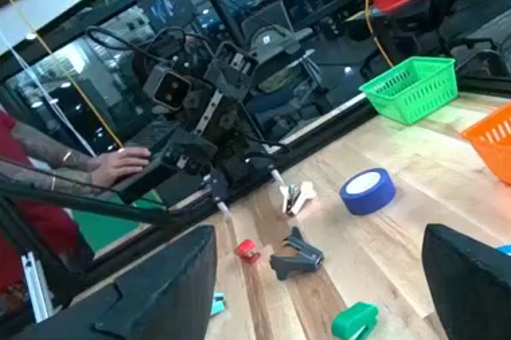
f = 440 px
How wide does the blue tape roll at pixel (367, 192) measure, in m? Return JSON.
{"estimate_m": 0.060}

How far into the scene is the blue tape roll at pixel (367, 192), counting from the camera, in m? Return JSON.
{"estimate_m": 0.490}

